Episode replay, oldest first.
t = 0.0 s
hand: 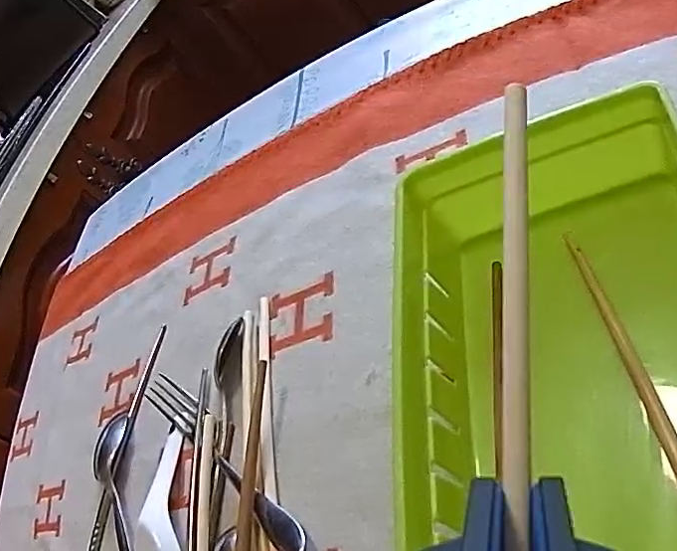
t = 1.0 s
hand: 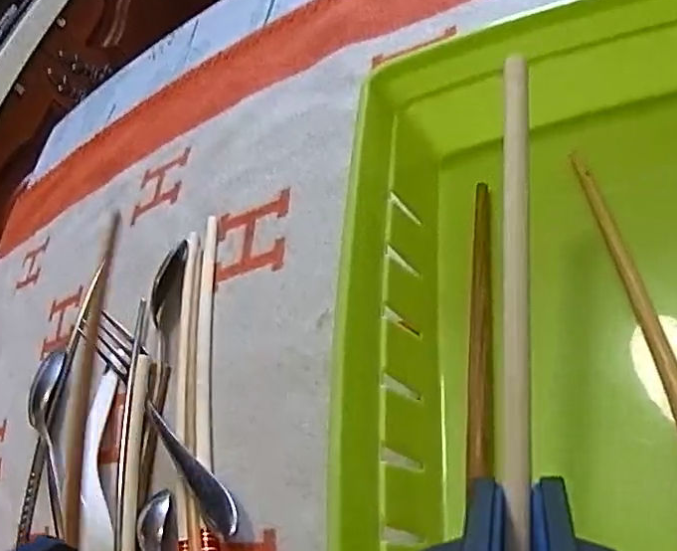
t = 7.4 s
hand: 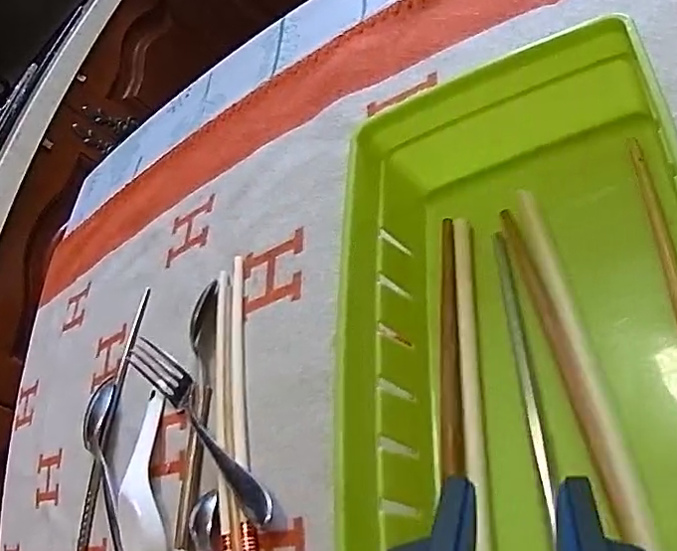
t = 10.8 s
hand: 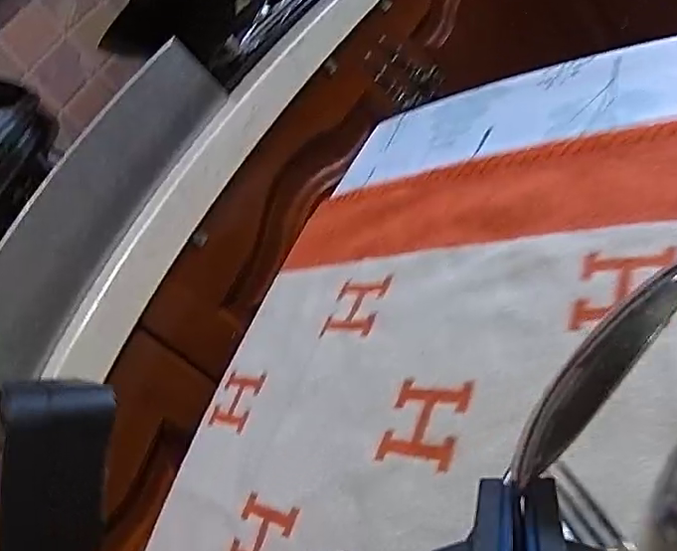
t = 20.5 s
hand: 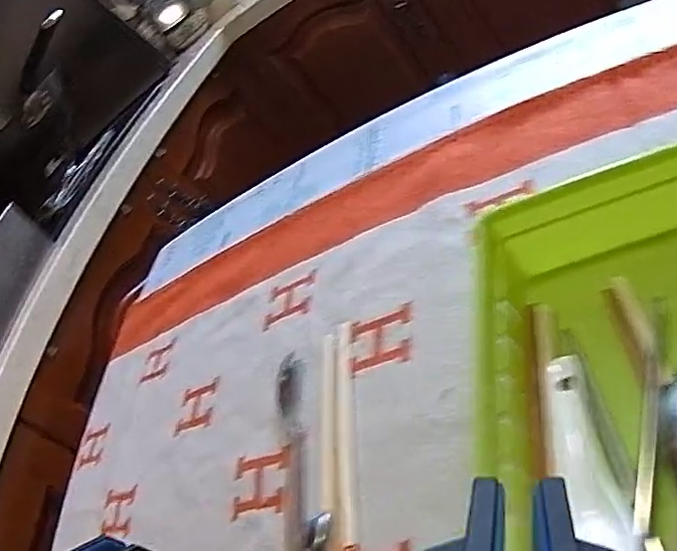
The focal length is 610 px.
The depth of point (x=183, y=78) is 985 millimeters.
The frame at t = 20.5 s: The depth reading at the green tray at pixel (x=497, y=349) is 249 millimeters.
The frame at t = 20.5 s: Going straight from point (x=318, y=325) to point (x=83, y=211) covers 498 millimeters.
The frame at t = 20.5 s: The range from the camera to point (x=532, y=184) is 365 millimeters.
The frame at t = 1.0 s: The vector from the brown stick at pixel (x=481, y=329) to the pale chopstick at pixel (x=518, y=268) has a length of 52 millimeters.
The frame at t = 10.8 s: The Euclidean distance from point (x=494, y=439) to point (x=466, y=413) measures 23 millimeters.
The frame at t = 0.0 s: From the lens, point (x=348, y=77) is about 475 millimeters away.
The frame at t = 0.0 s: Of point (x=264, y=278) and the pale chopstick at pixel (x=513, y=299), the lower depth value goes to the pale chopstick at pixel (x=513, y=299).
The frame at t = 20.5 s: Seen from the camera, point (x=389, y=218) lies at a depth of 444 millimeters.
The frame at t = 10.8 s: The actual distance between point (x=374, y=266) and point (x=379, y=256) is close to 7 millimeters.
